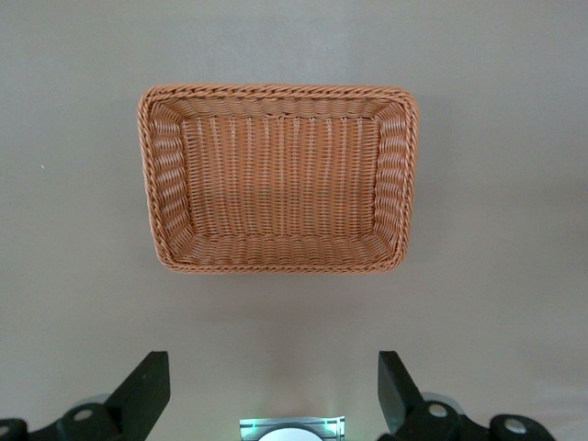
(1) For this image, is the camera closer to the point at column 323, row 179 or not, when compared with the point at column 141, row 135?
Solution: no
(2) Measure how far the point at column 336, row 170 and the point at column 572, row 368 are from each other. I need it in m.
Solution: 0.558 metres
(3) What's the distance to the point at column 186, row 396 from the camera position? I need it in m.
Solution: 0.625 metres
(4) what depth is the point at column 276, row 423 at
I need it in m.
Solution: 0.646 metres
